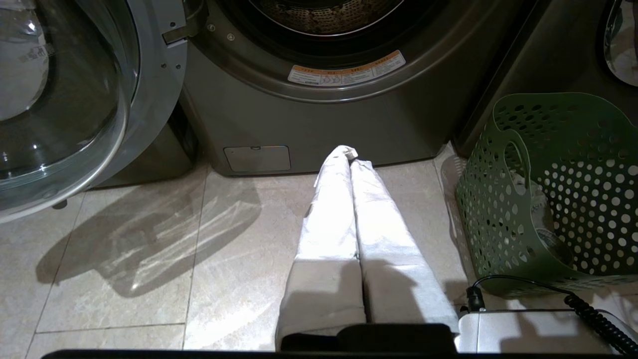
> Estimate how far the point at (x=41, y=328) lies from the basket at (x=558, y=199) in the physical scene. Measure in metres.
1.240 metres.
> Checking: how far is the point at (x=41, y=328) from my camera right now (metres)?
0.721 metres.
> Report the depth value at the basket at (x=558, y=199). Measure in metres.
0.791 metres.
> The point at (x=105, y=255) is it farther from camera than the point at (x=88, y=176)?
Yes.
